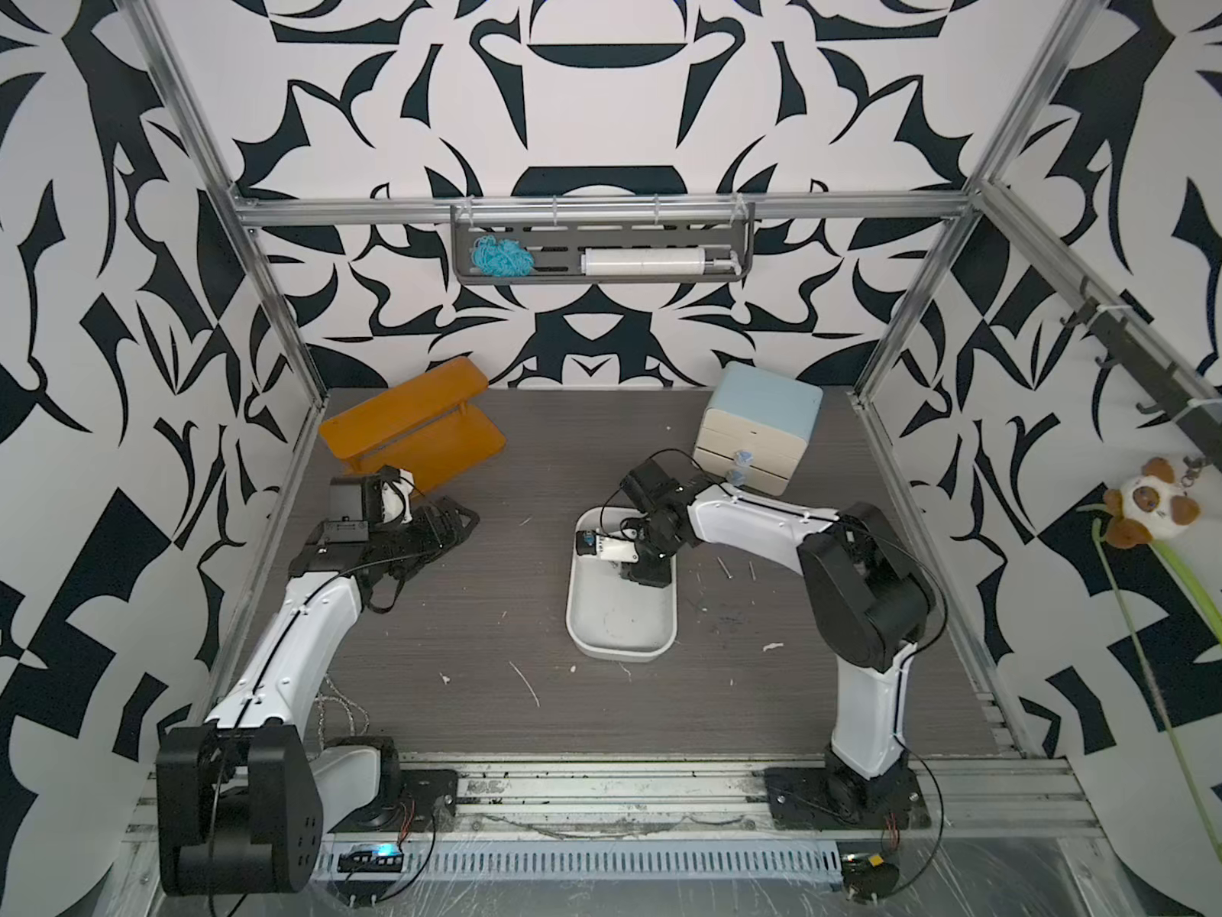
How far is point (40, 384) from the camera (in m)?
0.612
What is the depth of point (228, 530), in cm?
95.4
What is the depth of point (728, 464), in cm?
102.4
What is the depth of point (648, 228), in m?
0.961
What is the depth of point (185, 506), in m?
0.859
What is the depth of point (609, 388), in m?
1.238
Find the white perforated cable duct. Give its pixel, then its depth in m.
(435, 863), 0.711 m
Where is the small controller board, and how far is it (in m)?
(388, 858), 0.734 m
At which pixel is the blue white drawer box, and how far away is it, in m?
(755, 429), 0.968 m
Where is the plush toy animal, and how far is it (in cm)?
(1149, 506), 61.1 cm
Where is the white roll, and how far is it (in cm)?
(596, 261), 91.6 cm
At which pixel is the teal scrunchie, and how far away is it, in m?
(503, 257), 0.919 m
